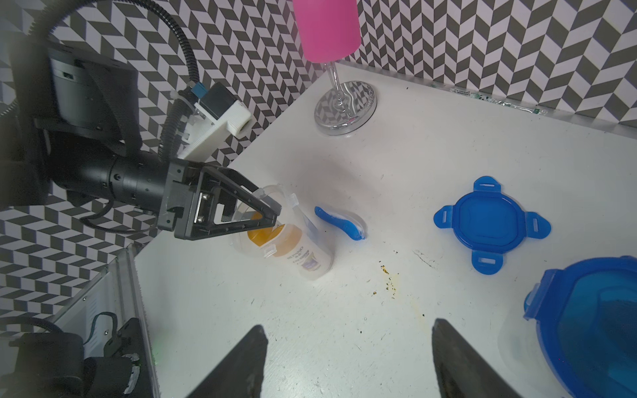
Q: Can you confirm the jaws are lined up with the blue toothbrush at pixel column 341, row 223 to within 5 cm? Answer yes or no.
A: no
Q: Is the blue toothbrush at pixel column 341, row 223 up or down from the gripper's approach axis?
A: down
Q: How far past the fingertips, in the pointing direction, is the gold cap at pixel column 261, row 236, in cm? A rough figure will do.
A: approximately 16 cm
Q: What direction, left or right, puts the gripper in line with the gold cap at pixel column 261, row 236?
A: left
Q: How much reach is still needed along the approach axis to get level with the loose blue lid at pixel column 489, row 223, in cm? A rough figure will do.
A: approximately 19 cm
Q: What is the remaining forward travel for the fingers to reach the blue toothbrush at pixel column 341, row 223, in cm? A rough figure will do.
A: approximately 24 cm
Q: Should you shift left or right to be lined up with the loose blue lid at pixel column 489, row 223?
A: right
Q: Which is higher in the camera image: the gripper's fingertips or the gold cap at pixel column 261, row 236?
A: the gold cap at pixel column 261, row 236
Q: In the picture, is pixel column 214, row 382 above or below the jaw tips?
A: below
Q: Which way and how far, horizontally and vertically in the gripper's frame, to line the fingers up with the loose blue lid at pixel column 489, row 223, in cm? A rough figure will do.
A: 20 cm to the right; 6 cm down
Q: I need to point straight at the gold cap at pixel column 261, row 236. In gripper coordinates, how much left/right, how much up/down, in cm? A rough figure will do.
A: 9 cm to the left; 6 cm down
